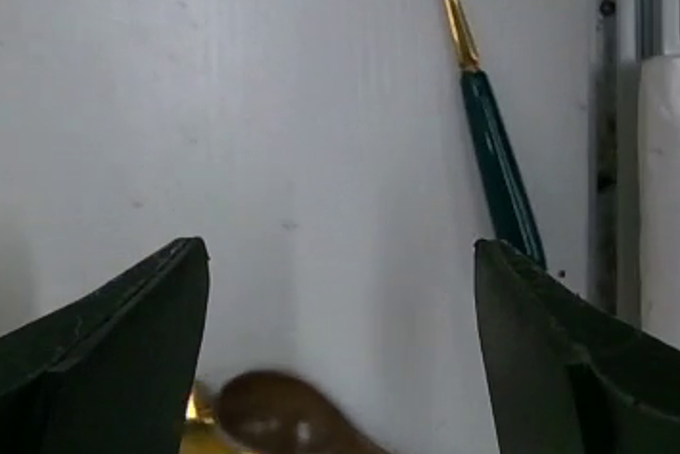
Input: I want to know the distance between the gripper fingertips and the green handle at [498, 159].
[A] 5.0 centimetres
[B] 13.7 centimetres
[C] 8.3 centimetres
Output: B
